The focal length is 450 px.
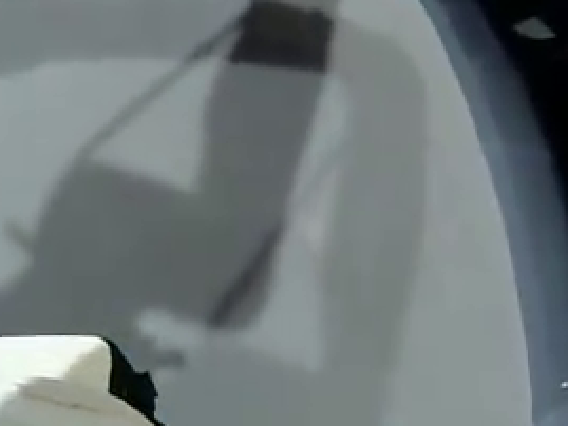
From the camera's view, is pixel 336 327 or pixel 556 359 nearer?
pixel 336 327

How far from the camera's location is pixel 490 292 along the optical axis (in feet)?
1.670

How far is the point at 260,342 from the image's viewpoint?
14.71 inches

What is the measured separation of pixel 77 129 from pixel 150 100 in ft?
0.242

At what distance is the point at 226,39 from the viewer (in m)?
0.451

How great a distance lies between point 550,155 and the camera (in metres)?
2.019

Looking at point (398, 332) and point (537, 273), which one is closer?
point (398, 332)

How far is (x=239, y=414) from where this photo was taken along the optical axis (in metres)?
0.348

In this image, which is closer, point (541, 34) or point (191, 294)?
point (191, 294)

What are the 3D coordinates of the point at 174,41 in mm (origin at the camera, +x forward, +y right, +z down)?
(426, -104, -180)

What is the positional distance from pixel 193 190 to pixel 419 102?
12.50 inches

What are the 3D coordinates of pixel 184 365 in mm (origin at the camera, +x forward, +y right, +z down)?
(342, -80, 124)

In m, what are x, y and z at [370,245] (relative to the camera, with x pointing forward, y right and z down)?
(0.447, 0.087, 0.031)

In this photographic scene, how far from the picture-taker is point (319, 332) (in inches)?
15.70

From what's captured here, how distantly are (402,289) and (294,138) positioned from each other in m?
0.188

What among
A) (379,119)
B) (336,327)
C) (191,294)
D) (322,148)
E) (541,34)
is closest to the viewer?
(191,294)

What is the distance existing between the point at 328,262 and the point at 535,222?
5.836 feet

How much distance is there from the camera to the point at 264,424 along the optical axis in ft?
1.162

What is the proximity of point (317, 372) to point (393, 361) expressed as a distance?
0.088 meters

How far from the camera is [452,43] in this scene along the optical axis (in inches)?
76.14

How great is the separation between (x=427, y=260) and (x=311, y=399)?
0.202m

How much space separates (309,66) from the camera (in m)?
0.482

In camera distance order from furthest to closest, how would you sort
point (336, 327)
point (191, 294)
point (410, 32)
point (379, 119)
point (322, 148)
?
point (410, 32) > point (379, 119) > point (322, 148) > point (336, 327) > point (191, 294)
